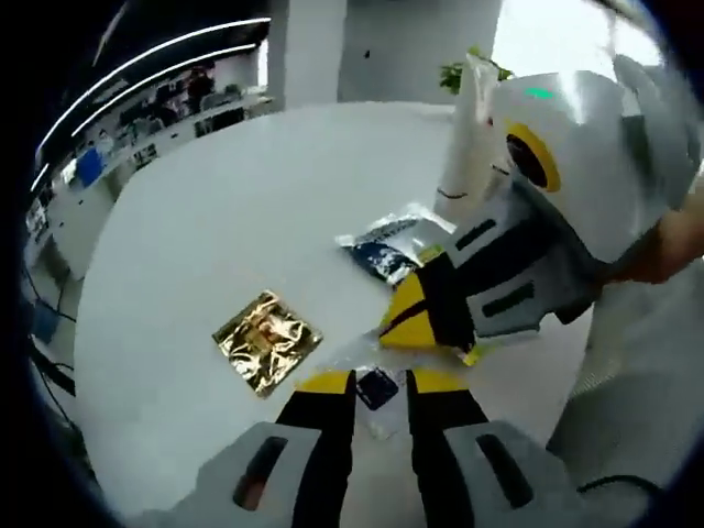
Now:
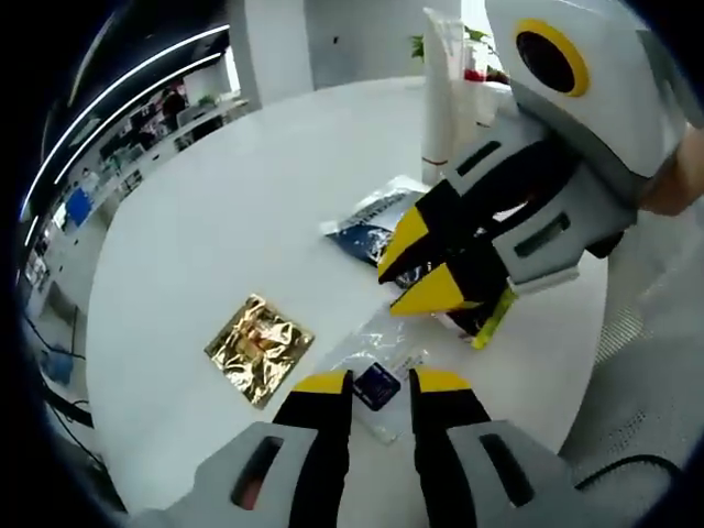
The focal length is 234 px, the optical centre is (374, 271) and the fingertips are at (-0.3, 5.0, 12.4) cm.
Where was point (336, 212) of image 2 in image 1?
[352, 227]
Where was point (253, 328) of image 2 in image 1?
[263, 321]
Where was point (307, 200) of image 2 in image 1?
[325, 211]
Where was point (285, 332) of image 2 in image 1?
[295, 330]
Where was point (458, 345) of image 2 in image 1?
[450, 362]
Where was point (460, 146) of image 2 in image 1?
[474, 184]
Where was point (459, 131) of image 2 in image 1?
[476, 170]
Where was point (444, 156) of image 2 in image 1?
[459, 191]
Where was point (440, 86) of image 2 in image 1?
[465, 126]
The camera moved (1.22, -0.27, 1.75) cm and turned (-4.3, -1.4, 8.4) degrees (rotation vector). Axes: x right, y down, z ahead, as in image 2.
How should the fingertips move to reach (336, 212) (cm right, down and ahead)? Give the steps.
Match in image 1: (352, 227)
Lens distortion: too large to triangulate
Estimated depth ≈ 21.4 cm
Right of the camera ≈ -3.7 cm
Down from the camera ≈ -5.5 cm
From the fingertips = (right, down, depth) - fingertips = (-3.7, -5.5, 21.4) - (-0.3, 5.0, 12.4) = (-3.4, -10.5, 9.0) cm
If I closed now, would that point be between the fingertips? no
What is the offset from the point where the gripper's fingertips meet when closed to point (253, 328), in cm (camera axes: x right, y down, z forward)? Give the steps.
Match in image 1: (263, 321)
Lens distortion: too large to triangulate
Estimated depth ≈ 14.5 cm
Right of the camera ≈ -8.6 cm
Down from the camera ≈ 4.0 cm
From the fingertips = (right, down, depth) - fingertips = (-8.6, 4.0, 14.5) - (-0.3, 5.0, 12.4) = (-8.3, -1.0, 2.1) cm
If I closed now, would that point be between the fingertips? no
